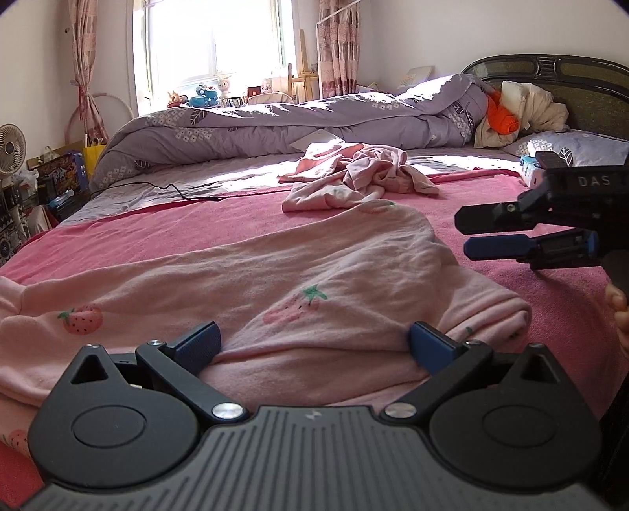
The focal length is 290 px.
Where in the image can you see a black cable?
(184, 197)

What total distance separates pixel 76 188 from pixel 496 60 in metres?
2.76

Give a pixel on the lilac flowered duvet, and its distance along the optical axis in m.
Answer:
(275, 121), 0.989 m

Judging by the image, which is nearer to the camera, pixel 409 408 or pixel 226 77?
pixel 409 408

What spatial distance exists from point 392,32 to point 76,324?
2.80m

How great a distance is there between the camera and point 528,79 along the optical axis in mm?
984

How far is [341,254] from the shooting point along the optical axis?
189 millimetres

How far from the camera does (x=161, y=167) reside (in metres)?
0.97

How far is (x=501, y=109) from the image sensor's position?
1.02 meters

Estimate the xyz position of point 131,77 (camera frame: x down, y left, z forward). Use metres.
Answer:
(-1.535, 1.590, 1.799)

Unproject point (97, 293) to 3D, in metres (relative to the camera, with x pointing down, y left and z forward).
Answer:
(0.026, 0.148, 0.157)

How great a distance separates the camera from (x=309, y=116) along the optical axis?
3.323 feet

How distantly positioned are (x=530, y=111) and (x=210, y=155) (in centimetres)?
137.0

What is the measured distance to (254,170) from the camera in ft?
2.53

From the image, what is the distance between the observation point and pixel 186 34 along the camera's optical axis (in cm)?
225.6

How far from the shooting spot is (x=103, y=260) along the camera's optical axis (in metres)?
0.30

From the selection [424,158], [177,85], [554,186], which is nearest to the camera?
[554,186]

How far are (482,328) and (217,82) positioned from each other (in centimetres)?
336.5

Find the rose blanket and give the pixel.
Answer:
(491,196)

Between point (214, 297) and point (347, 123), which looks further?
point (347, 123)
